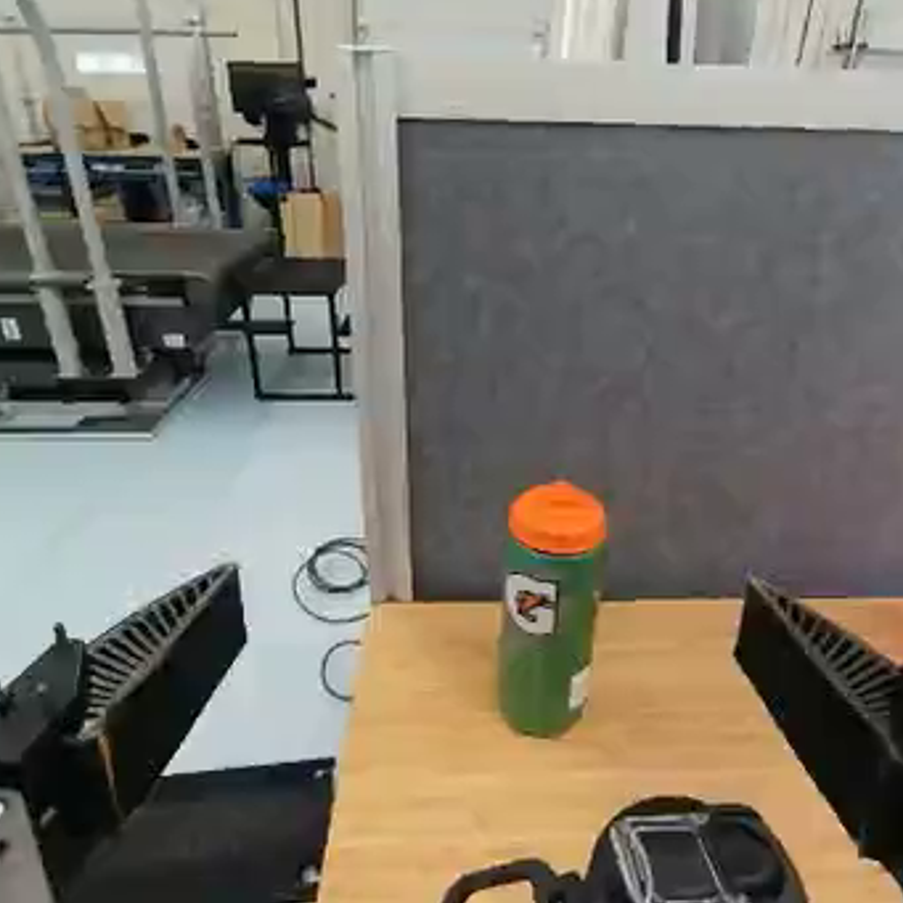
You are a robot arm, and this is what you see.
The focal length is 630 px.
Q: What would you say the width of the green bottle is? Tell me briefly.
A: Best guess: 2.6 inches.
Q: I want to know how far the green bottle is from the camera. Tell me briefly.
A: Close to 18.0 inches.
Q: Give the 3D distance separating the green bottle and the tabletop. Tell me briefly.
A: I get 7.4 inches.
